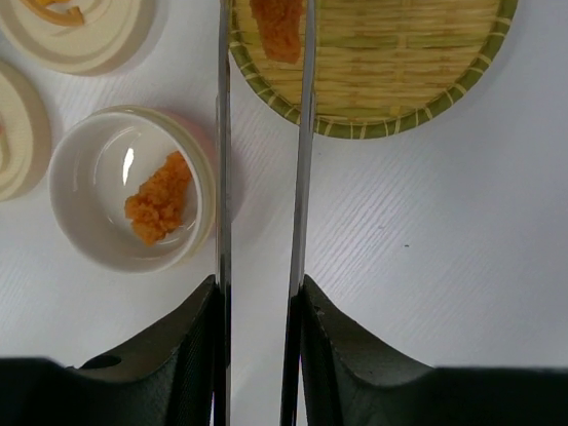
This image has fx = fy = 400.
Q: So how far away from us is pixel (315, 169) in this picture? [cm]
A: roughly 29.7 centimetres
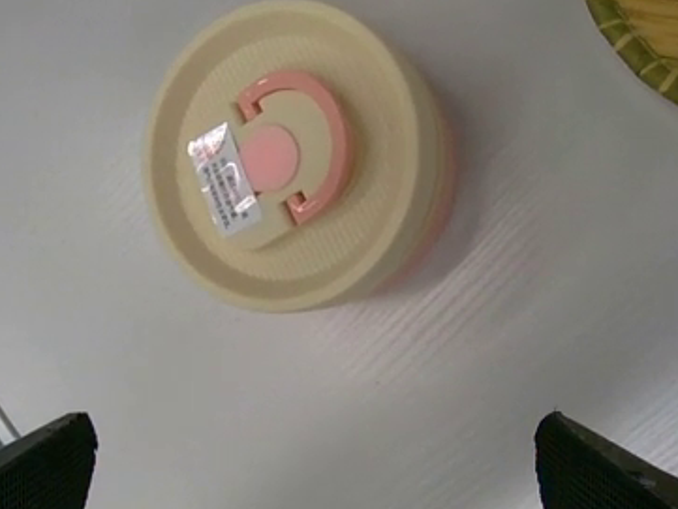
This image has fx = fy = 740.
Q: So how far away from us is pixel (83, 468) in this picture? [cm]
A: roughly 14.1 centimetres
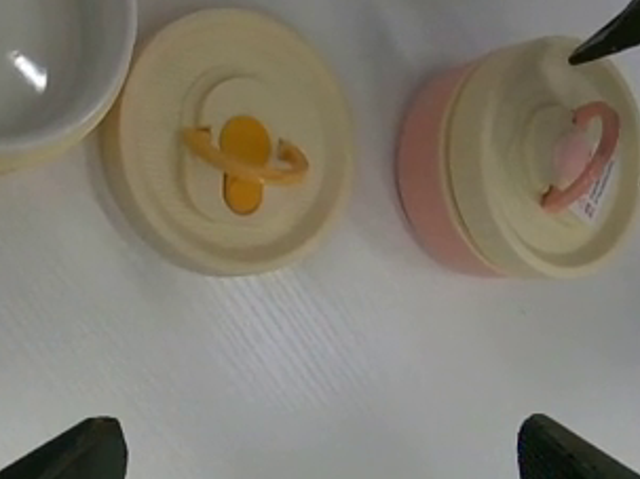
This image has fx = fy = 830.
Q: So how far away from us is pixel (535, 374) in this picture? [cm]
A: roughly 48.0 centimetres
